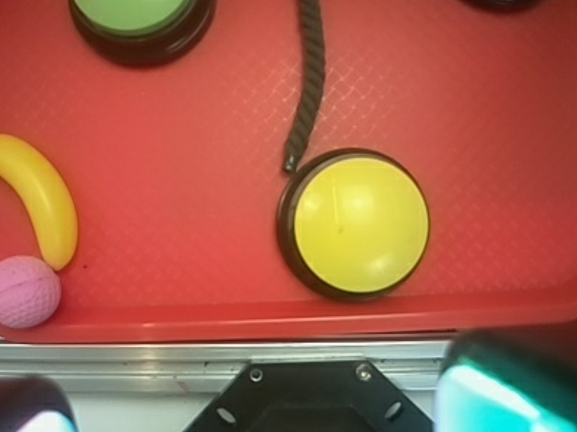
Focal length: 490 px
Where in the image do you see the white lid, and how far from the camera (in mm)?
I don't see any white lid in this image.
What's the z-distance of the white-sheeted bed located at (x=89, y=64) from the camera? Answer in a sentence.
This photo doesn't show any white-sheeted bed.
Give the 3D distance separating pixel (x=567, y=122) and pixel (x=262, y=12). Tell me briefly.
Best guess: 205 millimeters.
